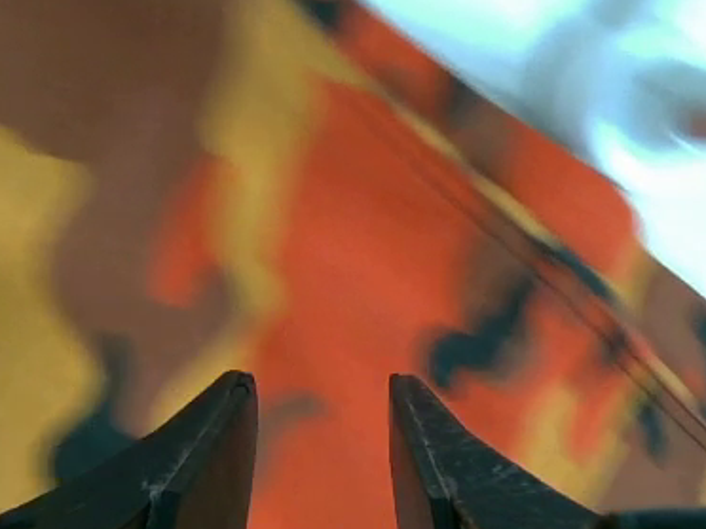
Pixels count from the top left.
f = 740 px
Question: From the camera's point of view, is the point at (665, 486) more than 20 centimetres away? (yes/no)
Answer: yes

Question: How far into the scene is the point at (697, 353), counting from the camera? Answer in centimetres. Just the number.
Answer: 31

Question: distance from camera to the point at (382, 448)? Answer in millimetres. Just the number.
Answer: 240

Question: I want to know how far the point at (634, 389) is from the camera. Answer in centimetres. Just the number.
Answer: 28

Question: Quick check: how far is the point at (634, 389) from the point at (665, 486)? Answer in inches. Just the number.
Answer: 2

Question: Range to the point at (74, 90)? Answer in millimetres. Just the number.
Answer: 200

